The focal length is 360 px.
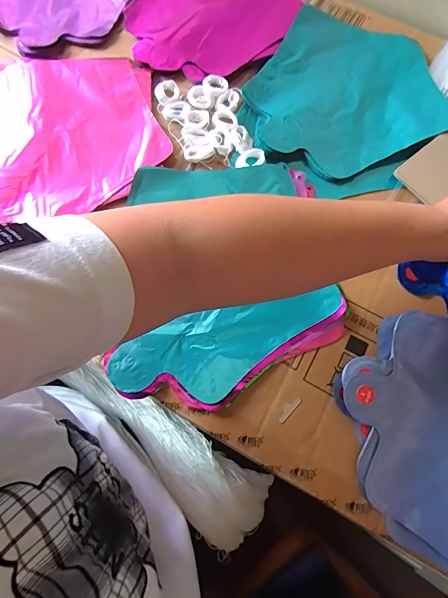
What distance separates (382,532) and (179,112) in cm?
45.7

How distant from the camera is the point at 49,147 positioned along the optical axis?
1.312 ft

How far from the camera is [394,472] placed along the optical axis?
313 mm

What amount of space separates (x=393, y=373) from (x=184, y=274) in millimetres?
221

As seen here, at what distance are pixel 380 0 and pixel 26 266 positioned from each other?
825mm

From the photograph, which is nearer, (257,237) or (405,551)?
(257,237)

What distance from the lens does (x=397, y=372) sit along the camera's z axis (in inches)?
12.83

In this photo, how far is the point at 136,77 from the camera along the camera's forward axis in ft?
1.397

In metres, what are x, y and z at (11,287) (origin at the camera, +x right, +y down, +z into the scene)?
(-0.096, -0.006, 0.167)

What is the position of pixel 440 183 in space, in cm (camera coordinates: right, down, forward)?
(23.9, -12.8, 37.7)

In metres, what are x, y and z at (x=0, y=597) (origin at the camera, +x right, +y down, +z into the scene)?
(-0.096, 0.127, 0.172)

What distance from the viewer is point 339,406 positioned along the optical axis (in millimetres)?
328

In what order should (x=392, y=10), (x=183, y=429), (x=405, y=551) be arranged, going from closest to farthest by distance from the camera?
1. (x=405, y=551)
2. (x=183, y=429)
3. (x=392, y=10)

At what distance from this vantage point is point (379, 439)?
32.0 centimetres

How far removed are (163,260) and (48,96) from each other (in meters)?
0.346

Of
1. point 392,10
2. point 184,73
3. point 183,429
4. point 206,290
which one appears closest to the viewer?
point 206,290

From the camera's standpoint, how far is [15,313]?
17.0 cm

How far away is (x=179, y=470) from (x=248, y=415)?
19.8 centimetres

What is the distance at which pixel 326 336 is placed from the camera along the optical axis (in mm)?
346

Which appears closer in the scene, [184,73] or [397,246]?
[397,246]

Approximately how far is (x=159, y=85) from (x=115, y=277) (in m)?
0.334

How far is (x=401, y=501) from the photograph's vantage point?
0.306 meters
